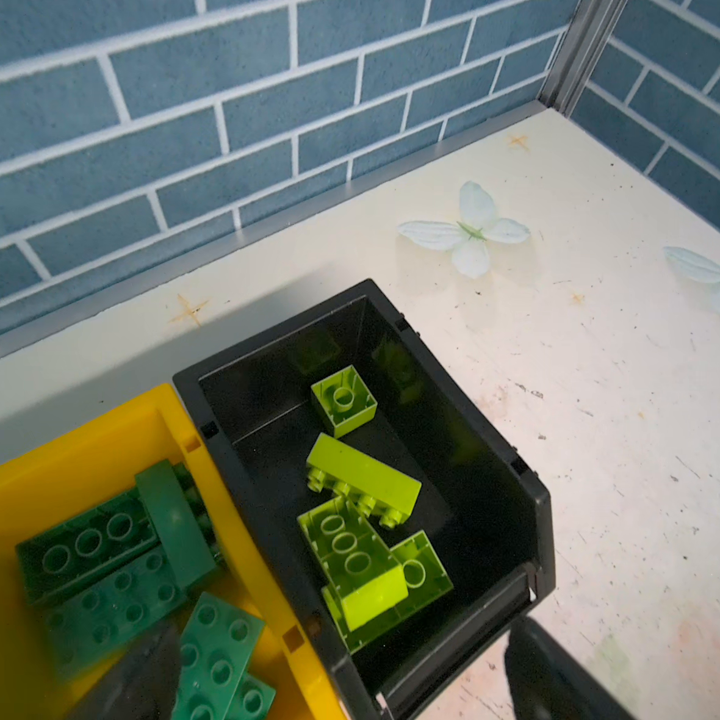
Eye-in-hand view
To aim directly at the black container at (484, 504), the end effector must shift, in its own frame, down.
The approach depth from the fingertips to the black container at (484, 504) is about 11.3 centimeters.
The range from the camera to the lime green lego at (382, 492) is 22.8 centimeters.
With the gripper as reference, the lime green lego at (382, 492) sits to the right.
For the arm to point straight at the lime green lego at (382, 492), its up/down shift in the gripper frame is 5.8 centimeters down.
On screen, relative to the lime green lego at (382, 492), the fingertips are lower.
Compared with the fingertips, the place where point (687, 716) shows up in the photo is lower.
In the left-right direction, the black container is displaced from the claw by 8.0 centimeters to the right.
